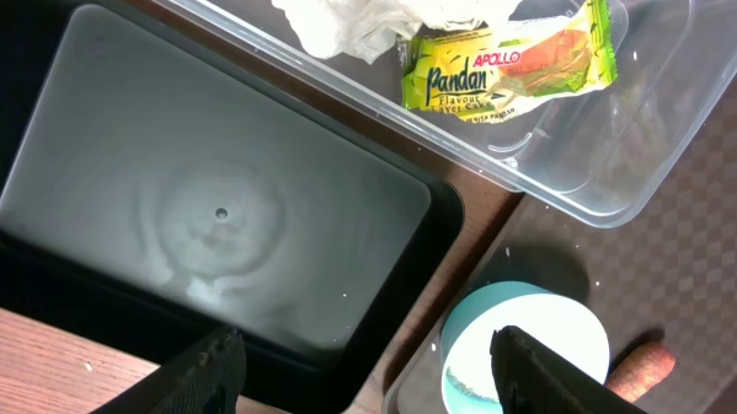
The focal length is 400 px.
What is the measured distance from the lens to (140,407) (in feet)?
0.199

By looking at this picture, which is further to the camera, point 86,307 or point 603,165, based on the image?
point 86,307

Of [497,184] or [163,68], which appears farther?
[497,184]

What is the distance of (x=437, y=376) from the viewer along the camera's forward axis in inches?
12.72

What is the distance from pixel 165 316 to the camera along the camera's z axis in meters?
0.279

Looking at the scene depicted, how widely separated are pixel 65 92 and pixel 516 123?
0.287 meters

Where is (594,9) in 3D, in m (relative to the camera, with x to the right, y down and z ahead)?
(0.133, -0.116, 0.233)

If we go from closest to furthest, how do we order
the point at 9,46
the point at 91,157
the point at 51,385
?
the point at 9,46 → the point at 91,157 → the point at 51,385

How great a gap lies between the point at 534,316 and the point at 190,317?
0.250 metres

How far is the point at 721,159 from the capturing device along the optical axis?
0.302m

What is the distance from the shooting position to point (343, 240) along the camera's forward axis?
28.3 centimetres

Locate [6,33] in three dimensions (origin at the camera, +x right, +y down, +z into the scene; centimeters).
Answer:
(-18.9, -9.1, 20.5)

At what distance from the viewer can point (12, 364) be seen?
0.280 metres

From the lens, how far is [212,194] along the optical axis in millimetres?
264

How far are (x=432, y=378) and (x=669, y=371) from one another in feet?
0.623

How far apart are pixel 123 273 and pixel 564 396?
288mm

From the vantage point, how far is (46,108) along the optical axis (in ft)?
0.787

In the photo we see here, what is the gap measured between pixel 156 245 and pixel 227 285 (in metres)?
0.054

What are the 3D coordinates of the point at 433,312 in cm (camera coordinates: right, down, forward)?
(5.0, 8.2, 30.9)

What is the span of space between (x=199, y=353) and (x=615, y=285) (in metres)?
0.335

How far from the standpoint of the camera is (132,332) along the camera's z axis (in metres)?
0.258

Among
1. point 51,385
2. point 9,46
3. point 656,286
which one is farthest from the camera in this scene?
point 656,286

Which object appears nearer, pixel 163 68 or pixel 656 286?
pixel 163 68
